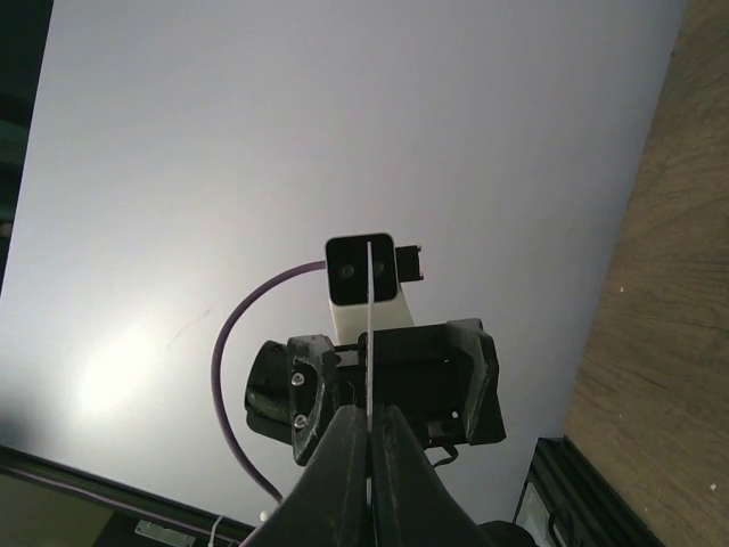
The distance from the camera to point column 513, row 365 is 678 millimeters.
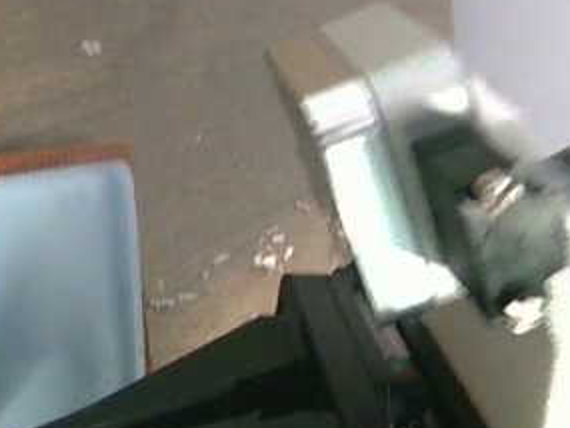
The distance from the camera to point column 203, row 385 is 152 millimeters.
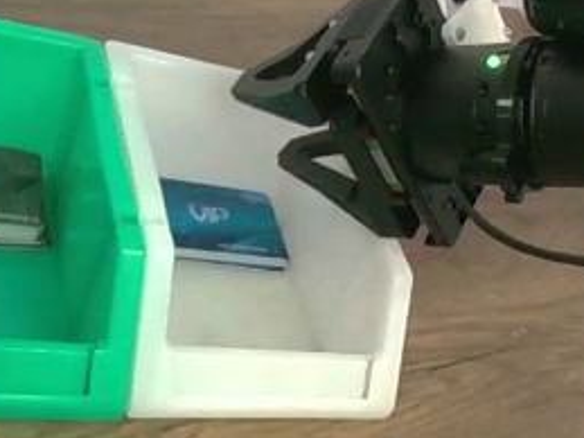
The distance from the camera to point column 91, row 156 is 398 millimeters.
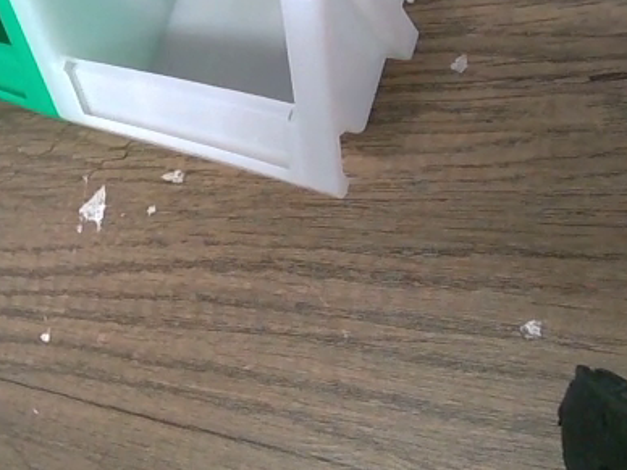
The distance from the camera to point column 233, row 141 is 195 millimeters.
